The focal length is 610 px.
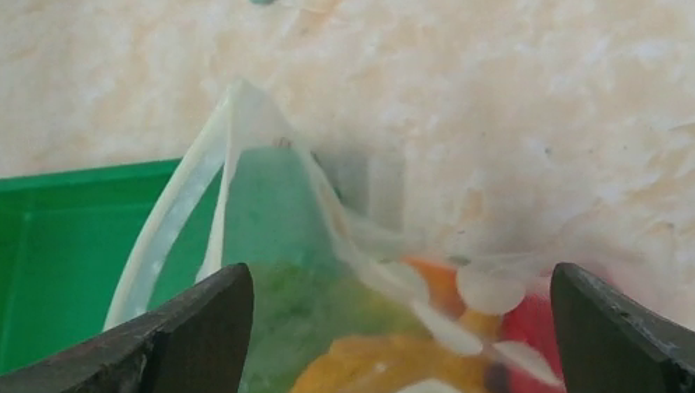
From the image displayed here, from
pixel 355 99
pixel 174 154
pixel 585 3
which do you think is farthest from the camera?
pixel 174 154

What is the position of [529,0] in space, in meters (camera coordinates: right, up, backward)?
(0.121, 0.131, -0.390)

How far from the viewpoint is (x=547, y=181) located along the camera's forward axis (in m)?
0.358

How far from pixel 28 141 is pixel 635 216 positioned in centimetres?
56.9

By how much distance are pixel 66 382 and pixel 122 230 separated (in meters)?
0.475

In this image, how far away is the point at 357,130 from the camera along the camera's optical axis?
1.431 feet

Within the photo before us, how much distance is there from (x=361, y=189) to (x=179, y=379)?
0.323m

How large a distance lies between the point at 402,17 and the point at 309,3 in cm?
8.7

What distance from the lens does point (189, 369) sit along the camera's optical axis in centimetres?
11.0

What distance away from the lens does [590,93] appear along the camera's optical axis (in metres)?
0.355

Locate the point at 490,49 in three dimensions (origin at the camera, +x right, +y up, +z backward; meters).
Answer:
(0.096, 0.099, -0.397)

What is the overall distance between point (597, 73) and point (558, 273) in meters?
0.256

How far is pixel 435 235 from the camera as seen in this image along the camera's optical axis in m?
0.388

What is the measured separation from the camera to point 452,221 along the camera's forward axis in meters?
0.384

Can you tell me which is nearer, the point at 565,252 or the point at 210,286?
the point at 210,286

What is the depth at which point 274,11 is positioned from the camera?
0.504m

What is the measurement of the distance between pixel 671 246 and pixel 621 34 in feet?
0.440

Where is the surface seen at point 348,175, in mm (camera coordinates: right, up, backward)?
(2, 15, -432)

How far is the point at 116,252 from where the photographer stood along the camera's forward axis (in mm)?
527

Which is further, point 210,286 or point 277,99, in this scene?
point 277,99

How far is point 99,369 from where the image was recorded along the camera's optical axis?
8.5 cm

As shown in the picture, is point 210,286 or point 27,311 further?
point 27,311

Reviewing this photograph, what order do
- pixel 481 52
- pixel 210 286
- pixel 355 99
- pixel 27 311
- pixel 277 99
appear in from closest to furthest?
pixel 210 286, pixel 481 52, pixel 355 99, pixel 277 99, pixel 27 311
